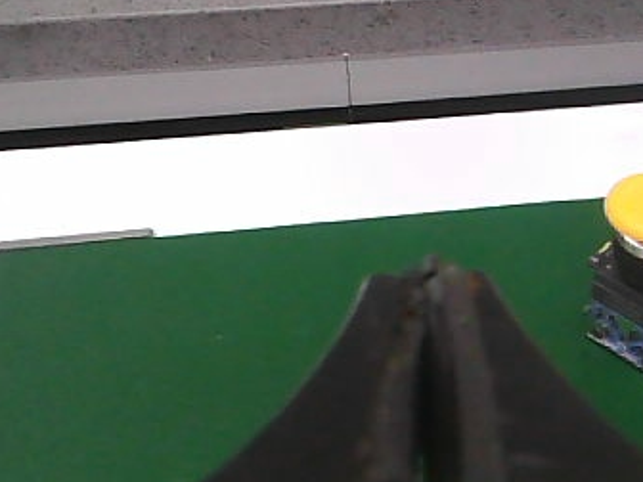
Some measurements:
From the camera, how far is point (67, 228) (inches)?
22.5
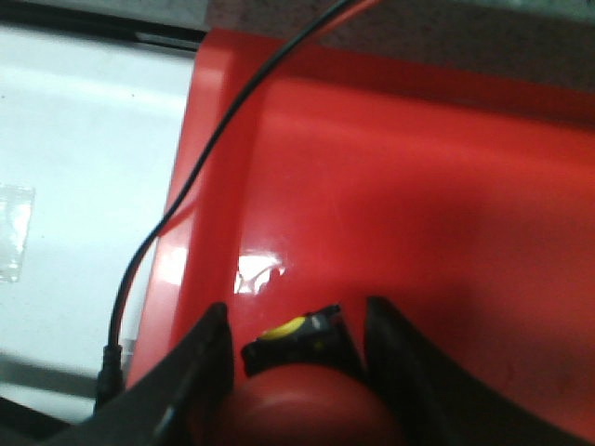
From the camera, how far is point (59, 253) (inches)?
7.6
